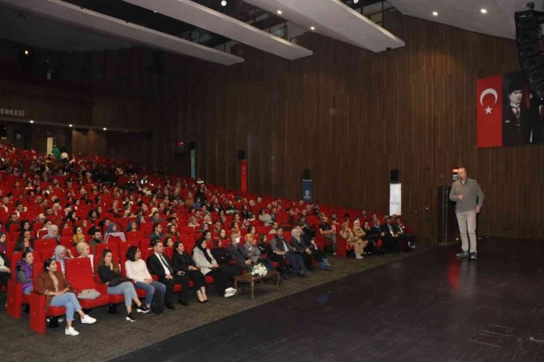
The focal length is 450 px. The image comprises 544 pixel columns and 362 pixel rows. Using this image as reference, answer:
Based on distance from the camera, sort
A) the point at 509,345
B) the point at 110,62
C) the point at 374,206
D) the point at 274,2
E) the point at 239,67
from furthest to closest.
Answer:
1. the point at 110,62
2. the point at 239,67
3. the point at 374,206
4. the point at 274,2
5. the point at 509,345

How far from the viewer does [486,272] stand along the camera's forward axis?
6730 millimetres

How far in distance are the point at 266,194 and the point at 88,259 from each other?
1122cm

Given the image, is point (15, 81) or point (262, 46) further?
point (15, 81)

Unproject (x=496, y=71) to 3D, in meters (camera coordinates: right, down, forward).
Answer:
(5.56, -2.73, 11.06)

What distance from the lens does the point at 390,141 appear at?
13102 millimetres

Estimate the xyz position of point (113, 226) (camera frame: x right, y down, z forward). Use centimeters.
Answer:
(-279, 79, 784)

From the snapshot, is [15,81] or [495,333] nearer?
[495,333]

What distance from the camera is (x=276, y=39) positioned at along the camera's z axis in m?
13.5

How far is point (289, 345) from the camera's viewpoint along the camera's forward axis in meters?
4.01

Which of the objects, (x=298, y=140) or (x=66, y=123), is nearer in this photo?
(x=298, y=140)

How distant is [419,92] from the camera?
12516 millimetres

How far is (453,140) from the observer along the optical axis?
11.8 metres

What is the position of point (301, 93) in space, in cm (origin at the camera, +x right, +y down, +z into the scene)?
(102, -299, 1530)

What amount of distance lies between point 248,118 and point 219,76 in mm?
2438

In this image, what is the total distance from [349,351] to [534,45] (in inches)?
283

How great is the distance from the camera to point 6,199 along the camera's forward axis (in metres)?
9.25

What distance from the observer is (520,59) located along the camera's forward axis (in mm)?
8500

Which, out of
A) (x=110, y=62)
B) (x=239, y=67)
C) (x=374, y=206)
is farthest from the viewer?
(x=110, y=62)

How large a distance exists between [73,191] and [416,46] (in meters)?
10.2

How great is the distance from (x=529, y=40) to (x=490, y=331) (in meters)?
6.22

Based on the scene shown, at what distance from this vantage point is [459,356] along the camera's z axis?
3684 millimetres

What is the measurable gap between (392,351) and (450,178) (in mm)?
8958
